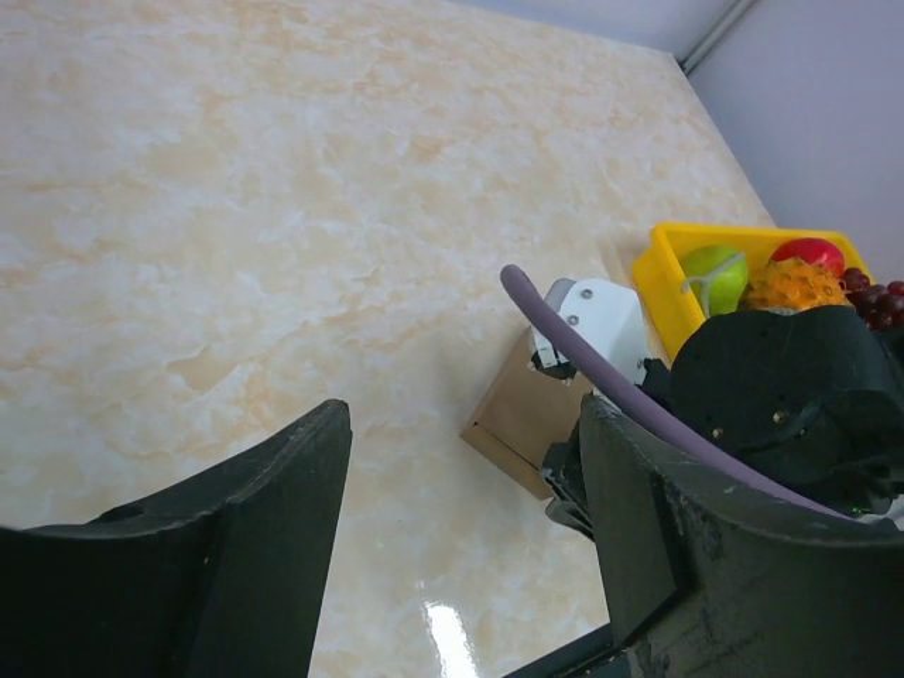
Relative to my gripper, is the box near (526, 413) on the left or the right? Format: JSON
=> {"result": "right"}
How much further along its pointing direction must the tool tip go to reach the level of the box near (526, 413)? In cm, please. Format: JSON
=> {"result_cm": 15}
